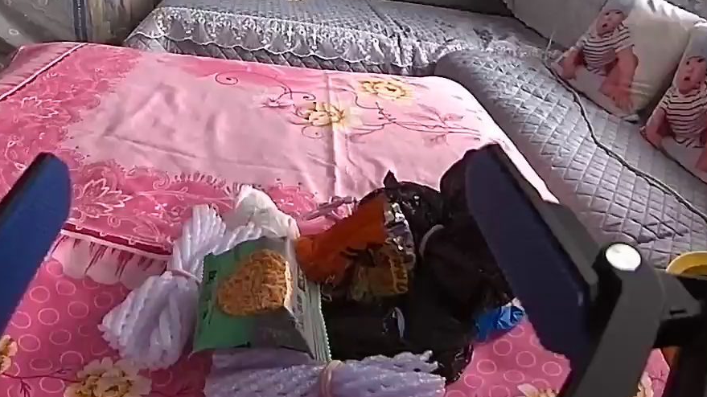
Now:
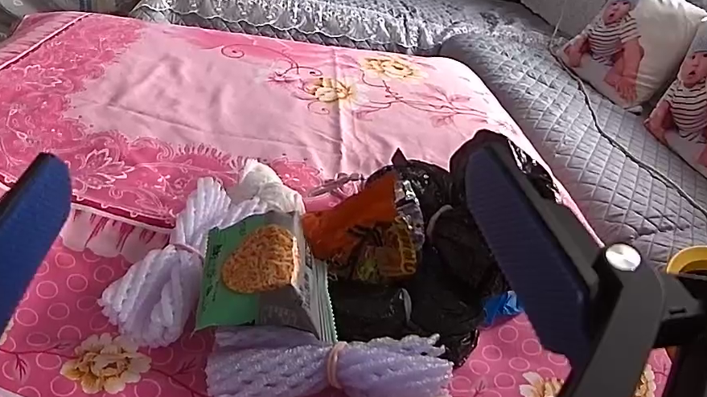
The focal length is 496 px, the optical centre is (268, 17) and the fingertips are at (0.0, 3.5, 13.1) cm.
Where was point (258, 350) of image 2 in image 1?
[254, 371]
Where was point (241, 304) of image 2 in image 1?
[236, 326]
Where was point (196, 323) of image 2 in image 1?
[194, 346]
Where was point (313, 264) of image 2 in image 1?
[306, 286]
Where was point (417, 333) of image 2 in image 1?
[410, 350]
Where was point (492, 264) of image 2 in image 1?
[483, 279]
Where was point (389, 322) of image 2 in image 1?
[383, 340]
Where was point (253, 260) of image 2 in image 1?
[247, 284]
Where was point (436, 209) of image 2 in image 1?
[427, 229]
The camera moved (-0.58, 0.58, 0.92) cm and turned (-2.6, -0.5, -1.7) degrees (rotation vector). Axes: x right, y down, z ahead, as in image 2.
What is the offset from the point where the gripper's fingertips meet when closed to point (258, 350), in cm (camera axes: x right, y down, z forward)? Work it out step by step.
In image 1: (254, 371)
Lens distortion: too large to triangulate
Estimated depth ≈ 21.3 cm
Right of the camera ≈ -0.5 cm
Down from the camera ≈ 17.2 cm
Offset = (right, down, depth) − fingertips = (-0.5, 17.2, 21.3) − (0.0, 3.5, 13.1) = (-0.5, 13.7, 8.2) cm
If I closed now, would that point be between the fingertips? no
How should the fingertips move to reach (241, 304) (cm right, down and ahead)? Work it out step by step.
In image 1: (236, 326)
Lens distortion: too large to triangulate
Estimated depth ≈ 22.7 cm
Right of the camera ≈ -1.4 cm
Down from the camera ≈ 15.0 cm
Offset = (right, down, depth) − fingertips = (-1.4, 15.0, 22.7) − (0.0, 3.5, 13.1) = (-1.4, 11.5, 9.6) cm
If I closed now, would that point be between the fingertips? no
